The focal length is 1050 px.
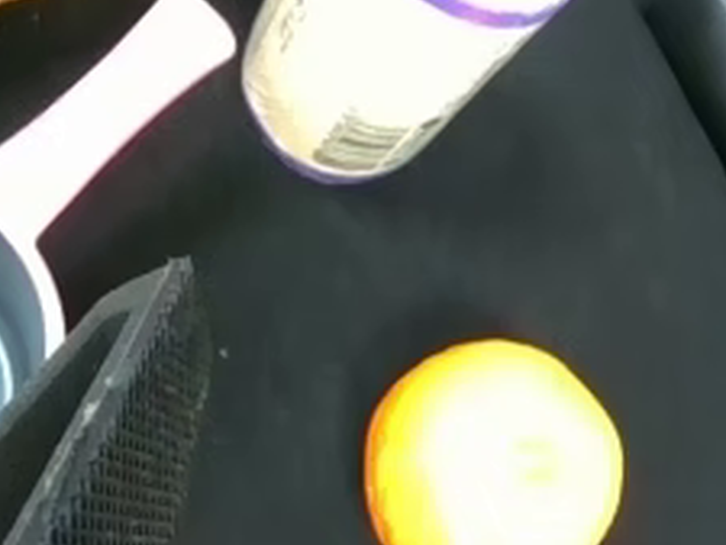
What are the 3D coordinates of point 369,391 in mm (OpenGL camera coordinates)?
(3, -36, -320)

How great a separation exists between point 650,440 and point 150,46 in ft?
0.669

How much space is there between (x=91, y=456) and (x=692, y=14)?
34.8 centimetres

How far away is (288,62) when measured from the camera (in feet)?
0.989

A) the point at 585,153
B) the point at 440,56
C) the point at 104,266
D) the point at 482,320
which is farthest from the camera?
the point at 585,153

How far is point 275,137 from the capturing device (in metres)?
0.327

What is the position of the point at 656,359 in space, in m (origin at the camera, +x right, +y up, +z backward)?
(0.104, -0.031, -0.358)

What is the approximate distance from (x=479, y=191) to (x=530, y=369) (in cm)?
8.4

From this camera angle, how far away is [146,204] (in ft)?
1.032

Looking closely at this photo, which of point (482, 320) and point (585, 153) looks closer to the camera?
point (482, 320)

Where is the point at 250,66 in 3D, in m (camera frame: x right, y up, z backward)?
(-0.033, 0.062, -0.326)

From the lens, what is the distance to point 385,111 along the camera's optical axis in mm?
295

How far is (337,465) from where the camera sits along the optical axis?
30.9cm

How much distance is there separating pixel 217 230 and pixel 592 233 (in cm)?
13.1

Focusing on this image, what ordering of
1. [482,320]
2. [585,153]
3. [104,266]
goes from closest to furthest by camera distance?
[104,266] → [482,320] → [585,153]

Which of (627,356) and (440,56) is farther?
(627,356)

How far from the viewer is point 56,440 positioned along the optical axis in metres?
0.093

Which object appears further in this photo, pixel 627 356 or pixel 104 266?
pixel 627 356

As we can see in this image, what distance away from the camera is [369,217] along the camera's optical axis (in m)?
0.337

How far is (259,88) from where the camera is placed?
0.324 metres

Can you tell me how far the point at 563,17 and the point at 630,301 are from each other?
0.363 feet

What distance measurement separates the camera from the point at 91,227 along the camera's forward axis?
0.308 meters

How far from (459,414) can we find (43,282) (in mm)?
110
